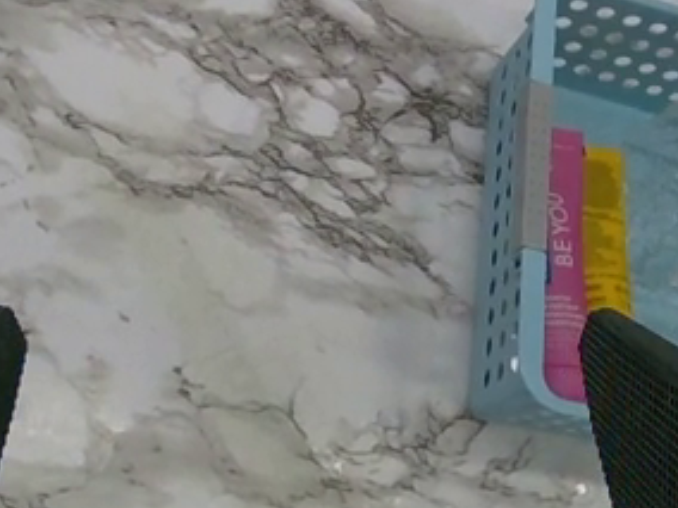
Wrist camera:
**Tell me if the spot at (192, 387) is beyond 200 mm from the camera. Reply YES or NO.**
YES

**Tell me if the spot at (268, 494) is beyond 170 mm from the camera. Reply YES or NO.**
YES

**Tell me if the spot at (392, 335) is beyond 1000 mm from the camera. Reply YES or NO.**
NO

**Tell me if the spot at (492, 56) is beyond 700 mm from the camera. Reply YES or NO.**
NO

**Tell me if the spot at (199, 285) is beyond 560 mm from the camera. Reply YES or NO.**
NO

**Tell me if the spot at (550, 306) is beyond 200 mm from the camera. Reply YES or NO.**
YES

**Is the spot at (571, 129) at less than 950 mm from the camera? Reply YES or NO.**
YES

